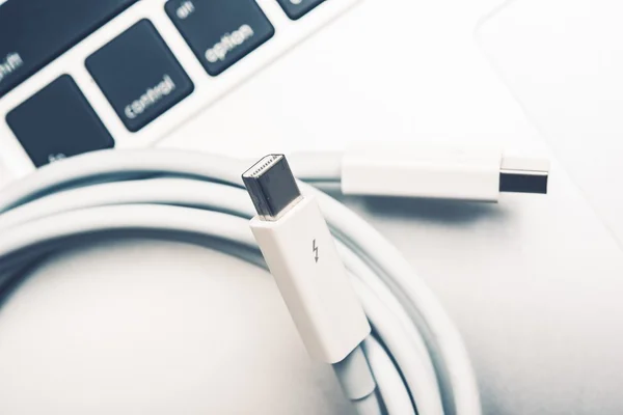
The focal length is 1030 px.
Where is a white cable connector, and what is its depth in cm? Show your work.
Position in the image: (305, 263)
Endpoints: (262, 159), (345, 356)
Size in the image = sqrt((345 - 262)**2 + (356 - 159)**2) = 214 px
Physical size ~ 3.0 cm
Distance from the camera = focal length * physical size / size in the image = 1030 * 3.0 / 214 = 14.4 cm
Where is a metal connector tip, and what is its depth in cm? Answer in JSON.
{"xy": [271, 186], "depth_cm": 13.7}
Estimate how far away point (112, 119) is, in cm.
18.0
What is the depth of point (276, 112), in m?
0.181
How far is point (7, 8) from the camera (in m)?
0.185
